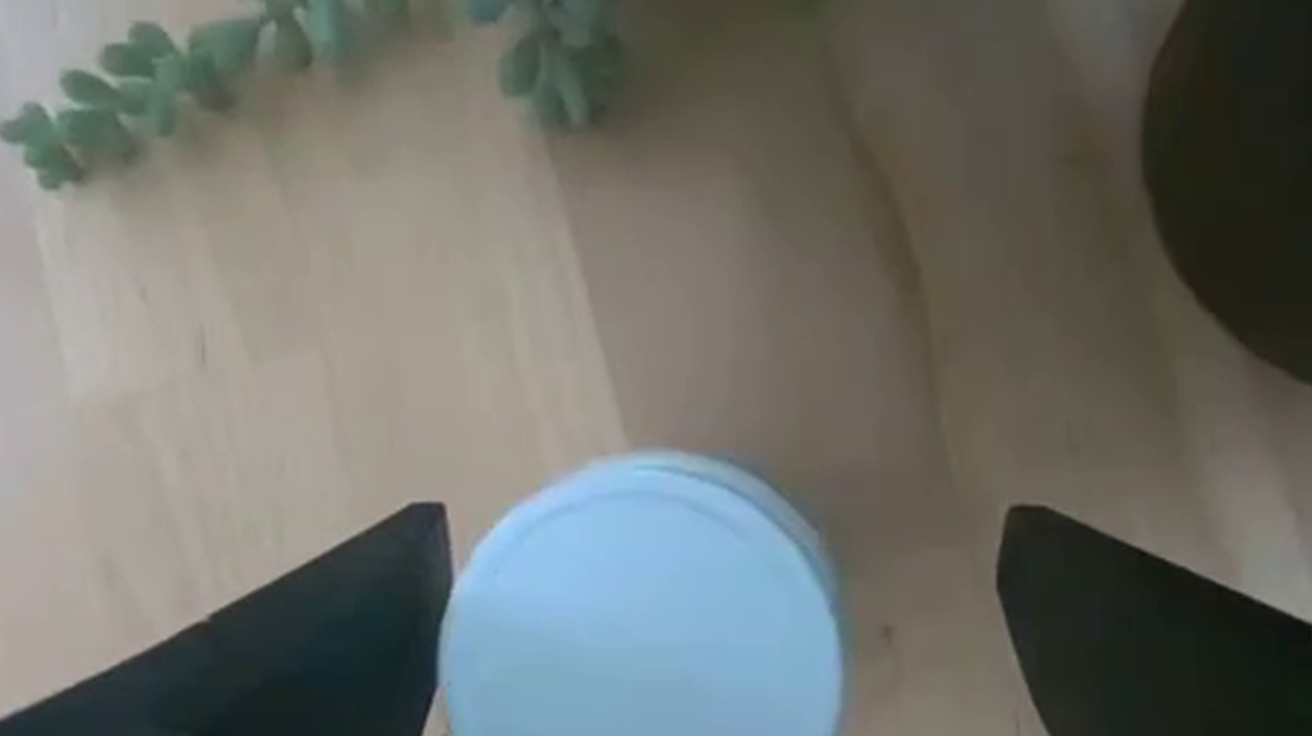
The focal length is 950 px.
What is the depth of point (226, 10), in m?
0.155
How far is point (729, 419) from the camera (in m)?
0.141
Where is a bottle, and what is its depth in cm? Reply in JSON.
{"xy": [641, 658], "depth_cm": 6.7}
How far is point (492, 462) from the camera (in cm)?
14.4
